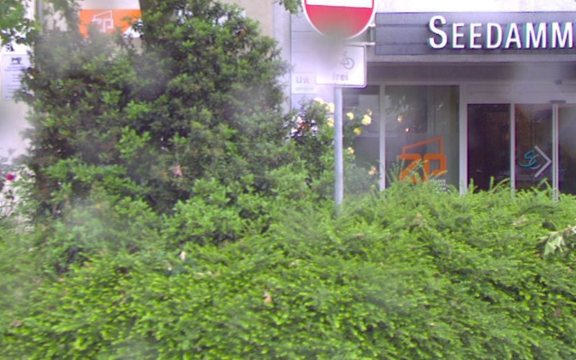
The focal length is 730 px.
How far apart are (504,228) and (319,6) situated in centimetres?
200

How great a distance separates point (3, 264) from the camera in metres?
5.13

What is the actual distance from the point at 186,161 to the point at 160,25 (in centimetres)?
135

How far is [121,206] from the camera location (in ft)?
18.0

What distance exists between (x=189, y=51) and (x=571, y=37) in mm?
7163

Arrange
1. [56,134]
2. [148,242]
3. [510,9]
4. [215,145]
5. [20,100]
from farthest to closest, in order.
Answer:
[510,9]
[20,100]
[56,134]
[215,145]
[148,242]

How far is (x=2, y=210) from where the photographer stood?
6.32 m

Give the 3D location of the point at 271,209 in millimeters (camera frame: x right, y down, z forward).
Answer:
(-136, 205, 5481)

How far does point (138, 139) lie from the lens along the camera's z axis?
6.02m

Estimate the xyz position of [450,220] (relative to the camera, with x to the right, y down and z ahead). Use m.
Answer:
(1.15, 0.28, 5.51)

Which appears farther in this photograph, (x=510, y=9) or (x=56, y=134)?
(x=510, y=9)

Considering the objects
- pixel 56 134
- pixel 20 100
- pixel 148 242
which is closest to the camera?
pixel 148 242

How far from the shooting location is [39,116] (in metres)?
5.92

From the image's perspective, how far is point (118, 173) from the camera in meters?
6.10

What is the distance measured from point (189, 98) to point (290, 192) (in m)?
1.24

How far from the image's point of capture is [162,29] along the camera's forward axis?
6188mm

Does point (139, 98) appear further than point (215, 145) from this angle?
Yes

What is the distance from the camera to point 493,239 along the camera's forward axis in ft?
17.7

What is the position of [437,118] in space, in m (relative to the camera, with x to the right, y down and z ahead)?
(2.75, -1.12, 14.31)

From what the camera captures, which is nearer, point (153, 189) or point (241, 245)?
point (241, 245)

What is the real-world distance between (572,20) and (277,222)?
767 centimetres

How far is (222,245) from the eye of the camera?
5215mm

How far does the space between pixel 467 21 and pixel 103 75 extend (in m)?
6.63
